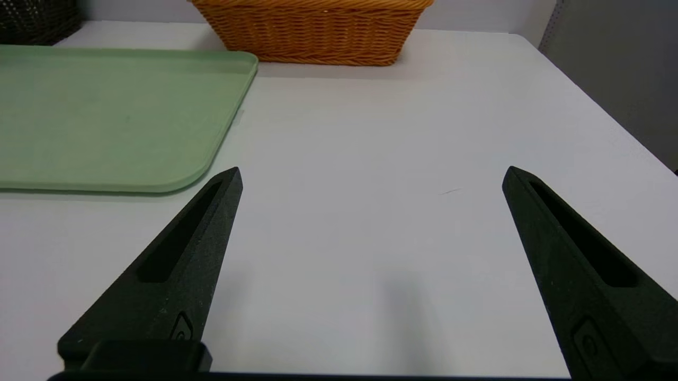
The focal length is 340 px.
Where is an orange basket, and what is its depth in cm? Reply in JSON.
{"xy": [332, 32], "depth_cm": 41.6}
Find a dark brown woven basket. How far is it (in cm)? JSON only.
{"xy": [38, 21], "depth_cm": 45.8}
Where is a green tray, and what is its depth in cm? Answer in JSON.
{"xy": [116, 114], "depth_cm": 34.3}
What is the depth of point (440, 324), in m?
0.191
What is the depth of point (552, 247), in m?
0.088
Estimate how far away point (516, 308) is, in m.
0.199
